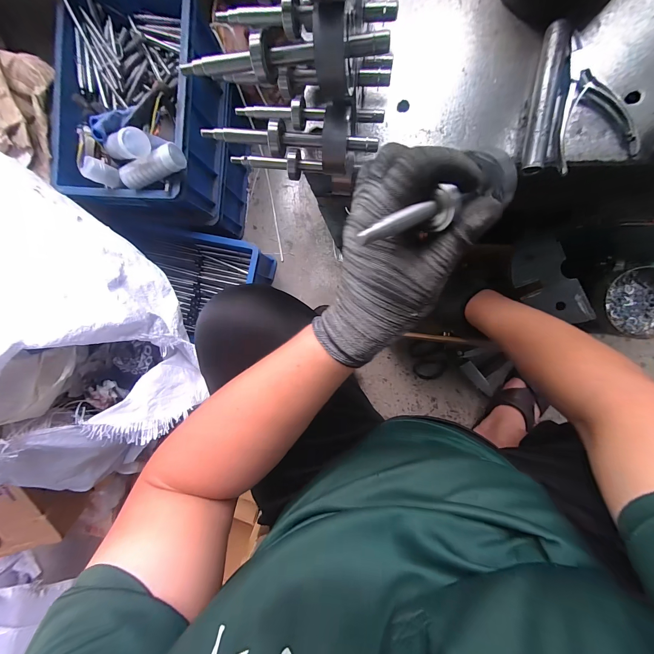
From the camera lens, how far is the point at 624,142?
0.28m

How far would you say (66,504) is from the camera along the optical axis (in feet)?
2.21

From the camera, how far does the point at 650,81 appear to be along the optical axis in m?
0.28

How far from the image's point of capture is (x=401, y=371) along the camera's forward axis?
77.1 cm

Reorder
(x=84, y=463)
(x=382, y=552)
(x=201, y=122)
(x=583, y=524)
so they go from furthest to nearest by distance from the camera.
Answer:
(x=201, y=122)
(x=84, y=463)
(x=583, y=524)
(x=382, y=552)

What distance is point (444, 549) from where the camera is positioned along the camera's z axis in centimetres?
22.6

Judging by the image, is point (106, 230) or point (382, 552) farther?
point (106, 230)

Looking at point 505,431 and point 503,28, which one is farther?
point 505,431

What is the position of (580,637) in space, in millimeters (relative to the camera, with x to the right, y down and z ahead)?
(144, 177, 160)

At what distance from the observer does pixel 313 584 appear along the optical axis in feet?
0.68

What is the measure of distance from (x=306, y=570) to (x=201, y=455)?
0.13 meters

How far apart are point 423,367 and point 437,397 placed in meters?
0.09

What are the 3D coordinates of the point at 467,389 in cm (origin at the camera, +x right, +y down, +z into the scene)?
(36.8, 16.3, 73.3)

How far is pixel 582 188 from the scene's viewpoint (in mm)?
455

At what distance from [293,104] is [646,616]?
478 mm

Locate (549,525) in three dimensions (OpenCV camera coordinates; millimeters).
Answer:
(201, 179, 253)

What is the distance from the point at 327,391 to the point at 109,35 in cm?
88.5

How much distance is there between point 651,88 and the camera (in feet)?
0.92

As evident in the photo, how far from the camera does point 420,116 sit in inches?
12.37

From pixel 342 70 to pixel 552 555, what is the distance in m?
0.41

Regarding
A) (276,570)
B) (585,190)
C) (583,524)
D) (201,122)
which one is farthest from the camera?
(201,122)

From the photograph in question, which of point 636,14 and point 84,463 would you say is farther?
point 84,463

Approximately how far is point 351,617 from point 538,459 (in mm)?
346
